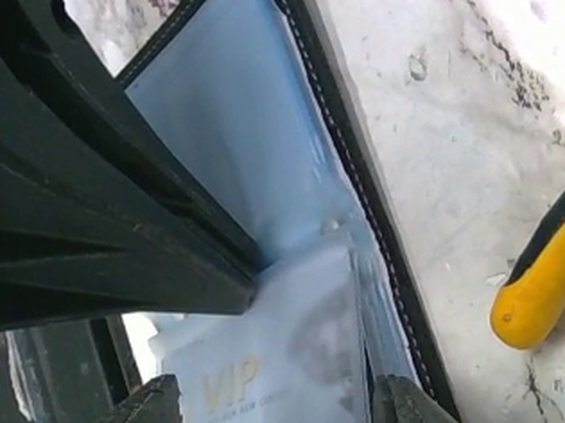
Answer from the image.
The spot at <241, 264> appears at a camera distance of 19 cm.
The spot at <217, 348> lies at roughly 20 cm from the camera.
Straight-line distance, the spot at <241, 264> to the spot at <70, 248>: 5 cm.
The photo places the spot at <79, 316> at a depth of 18 cm.
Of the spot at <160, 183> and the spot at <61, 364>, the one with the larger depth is the spot at <61, 364>.
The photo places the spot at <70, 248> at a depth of 16 cm.
